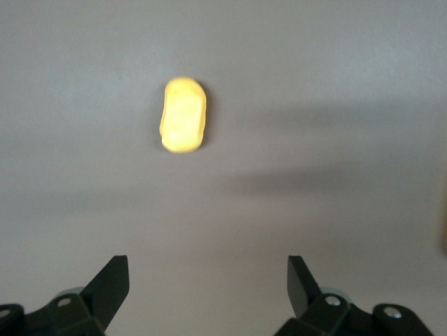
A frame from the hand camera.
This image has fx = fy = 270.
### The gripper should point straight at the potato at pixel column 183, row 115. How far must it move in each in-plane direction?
left by 4 centimeters; up by 11 centimeters

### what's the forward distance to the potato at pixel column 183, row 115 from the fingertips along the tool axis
16 centimeters

